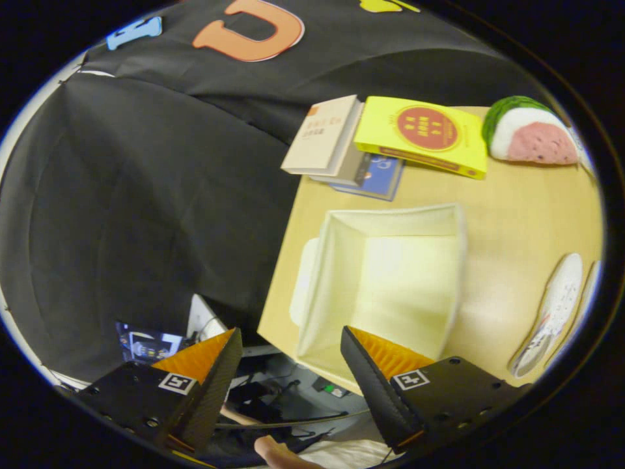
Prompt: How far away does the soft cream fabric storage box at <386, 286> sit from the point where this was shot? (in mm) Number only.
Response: 357

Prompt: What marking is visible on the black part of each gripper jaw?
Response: A black-and-white square marker

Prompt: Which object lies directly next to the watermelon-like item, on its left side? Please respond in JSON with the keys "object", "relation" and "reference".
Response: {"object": "yellow book or box with a red emblem", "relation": "next to", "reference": "watermelon-like item"}

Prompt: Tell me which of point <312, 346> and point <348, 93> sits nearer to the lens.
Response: point <312, 346>

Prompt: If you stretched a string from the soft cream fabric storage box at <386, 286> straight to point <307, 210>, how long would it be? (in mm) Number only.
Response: 325

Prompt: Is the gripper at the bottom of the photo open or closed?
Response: The gripper is open.

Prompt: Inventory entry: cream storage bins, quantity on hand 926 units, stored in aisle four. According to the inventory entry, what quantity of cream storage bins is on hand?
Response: The quantity on hand is 926 units.

